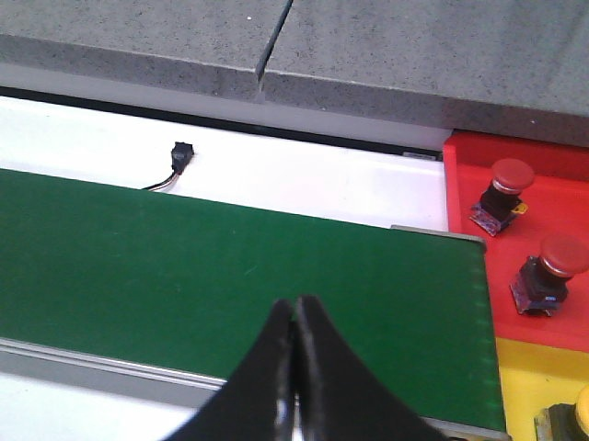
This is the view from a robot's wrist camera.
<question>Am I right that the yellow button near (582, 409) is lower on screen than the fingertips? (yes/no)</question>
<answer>yes</answer>
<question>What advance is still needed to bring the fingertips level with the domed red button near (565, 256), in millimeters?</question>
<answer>226 millimeters</answer>
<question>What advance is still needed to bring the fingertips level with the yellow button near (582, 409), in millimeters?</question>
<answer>126 millimeters</answer>
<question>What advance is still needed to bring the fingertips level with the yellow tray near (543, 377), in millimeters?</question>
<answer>204 millimeters</answer>
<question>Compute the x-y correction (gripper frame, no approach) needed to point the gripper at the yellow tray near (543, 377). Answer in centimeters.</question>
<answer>right 20.0 centimeters, then down 18.7 centimeters</answer>
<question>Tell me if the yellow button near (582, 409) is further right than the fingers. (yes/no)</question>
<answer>yes</answer>
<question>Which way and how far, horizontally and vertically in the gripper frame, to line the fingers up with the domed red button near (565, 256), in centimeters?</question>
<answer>right 20.9 centimeters, then down 8.9 centimeters</answer>
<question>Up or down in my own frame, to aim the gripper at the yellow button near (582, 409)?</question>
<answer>down</answer>
